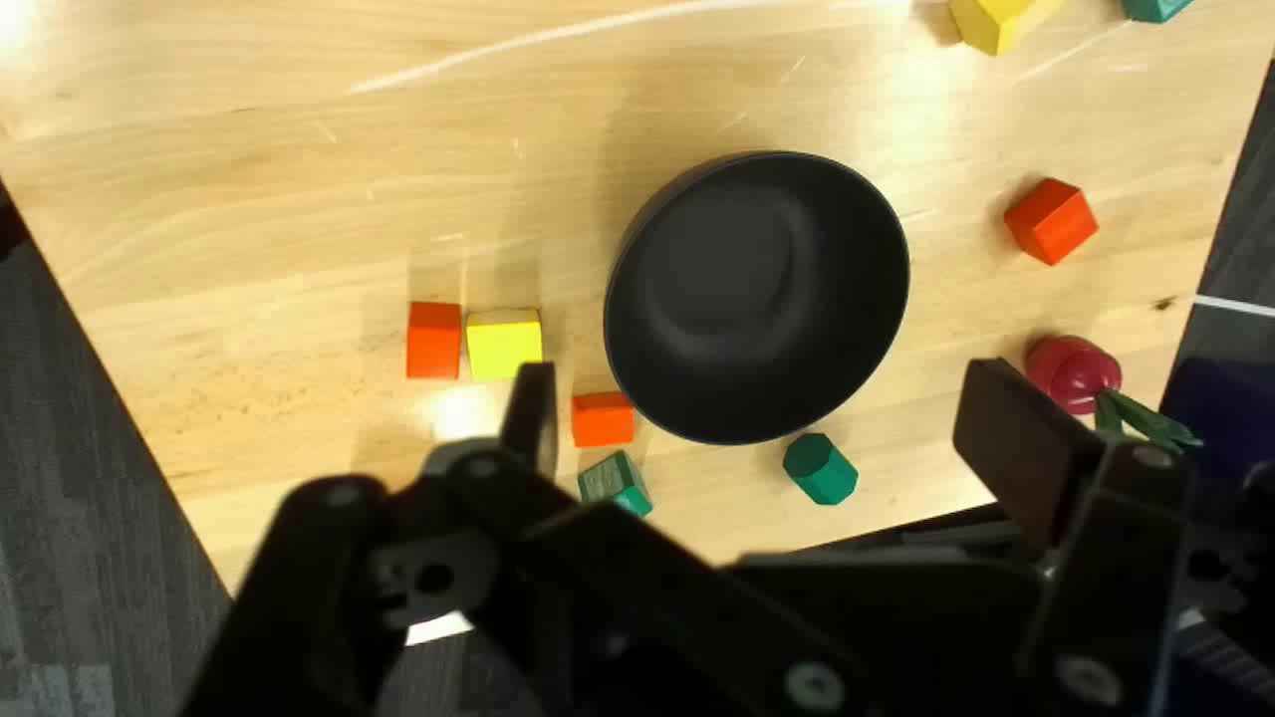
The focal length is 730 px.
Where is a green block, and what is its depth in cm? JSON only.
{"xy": [821, 471], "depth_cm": 49.5}
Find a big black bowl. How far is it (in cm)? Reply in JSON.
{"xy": [759, 277], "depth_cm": 44.5}
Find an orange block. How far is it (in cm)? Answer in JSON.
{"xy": [1051, 222], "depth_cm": 45.0}
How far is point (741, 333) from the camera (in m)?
0.460
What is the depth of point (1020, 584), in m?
0.087
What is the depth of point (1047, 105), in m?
0.438
